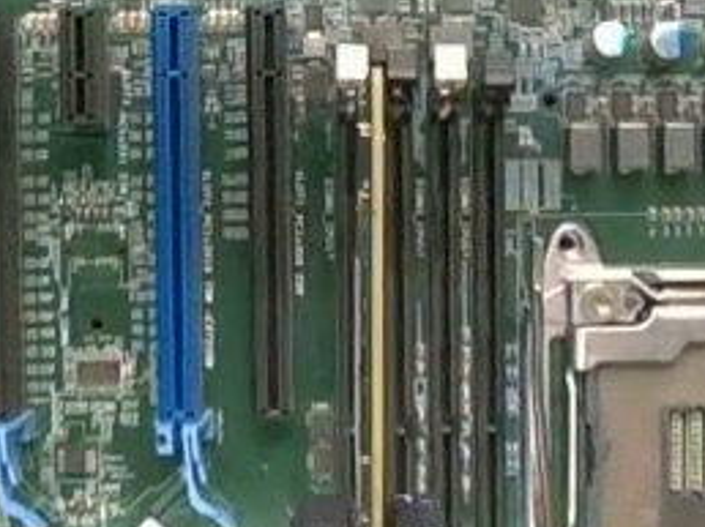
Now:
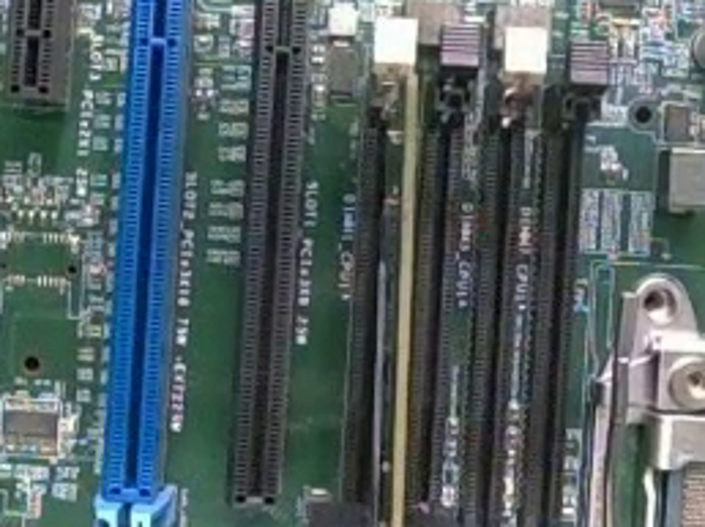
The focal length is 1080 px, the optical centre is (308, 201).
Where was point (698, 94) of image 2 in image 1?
[591, 81]
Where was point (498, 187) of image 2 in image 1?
[441, 164]
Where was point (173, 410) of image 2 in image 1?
[206, 352]
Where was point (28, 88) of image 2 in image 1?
[79, 116]
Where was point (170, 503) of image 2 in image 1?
[210, 421]
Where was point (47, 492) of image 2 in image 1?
[116, 421]
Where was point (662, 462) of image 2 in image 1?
[580, 364]
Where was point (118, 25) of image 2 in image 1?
[142, 61]
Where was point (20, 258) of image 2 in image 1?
[81, 245]
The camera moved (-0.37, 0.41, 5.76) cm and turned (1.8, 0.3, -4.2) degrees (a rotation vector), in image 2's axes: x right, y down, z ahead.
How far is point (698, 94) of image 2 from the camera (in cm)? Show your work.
Same point in image 1: (591, 81)
Lens distortion: small
Without the rotation = (591, 81) rotated by (-1.8, -0.3, 4.2) degrees = (591, 136)
Disparity in x = 591 − 698 = -107 px
Pixels from centre = 591 − 308 = 283 px
Depth = (focal length × move right − pixels from centre × move ahead) / disparity = (1080 × (-0.37) − 283 × 5.76) / (-107) = (-399.6 − 1630.08) / (-107) = -2029.68 / (-107) = 19.0 cm
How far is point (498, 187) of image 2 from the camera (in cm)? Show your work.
Same point in image 1: (441, 164)
Lens distortion: small
Without the rotation = (441, 164) rotated by (-1.8, -0.3, 4.2) degrees = (436, 208)
Disparity in x = 436 − 498 = -62 px
Pixels from centre = 436 − 308 = 128 px
Depth = (focal length × move right − pixels from centre × move ahead) / disparity = (1080 × (-0.37) − 128 × 5.76) / (-62) = (-399.6 − 737.28) / (-62) = -1136.88 / (-62) = 18.3 cm
